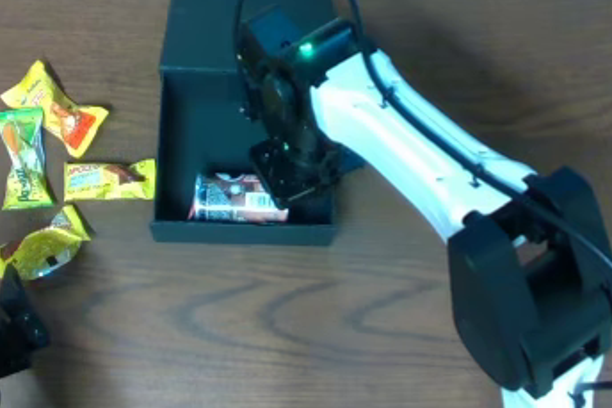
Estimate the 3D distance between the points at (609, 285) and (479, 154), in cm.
11.4
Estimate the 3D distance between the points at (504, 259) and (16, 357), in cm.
45.3
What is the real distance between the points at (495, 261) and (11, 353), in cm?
44.8
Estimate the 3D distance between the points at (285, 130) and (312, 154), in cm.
3.6
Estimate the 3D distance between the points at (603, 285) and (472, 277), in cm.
9.9
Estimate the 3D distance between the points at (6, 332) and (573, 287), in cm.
46.2
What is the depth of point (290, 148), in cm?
74.6
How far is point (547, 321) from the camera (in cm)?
50.5
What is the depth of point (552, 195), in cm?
48.7
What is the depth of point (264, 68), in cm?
71.7
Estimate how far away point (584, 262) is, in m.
0.497
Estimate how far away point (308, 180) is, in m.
0.778
